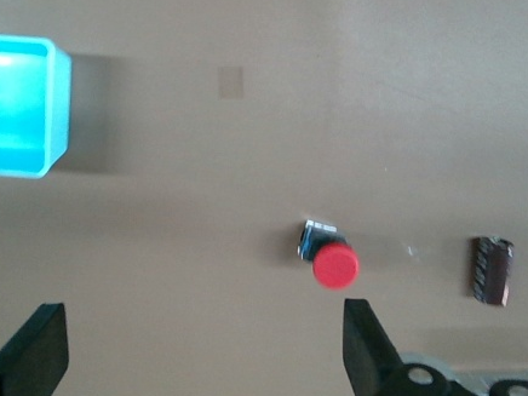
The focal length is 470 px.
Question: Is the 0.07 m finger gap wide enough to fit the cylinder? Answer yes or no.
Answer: yes

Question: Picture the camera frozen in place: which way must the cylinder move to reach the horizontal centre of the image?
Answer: left

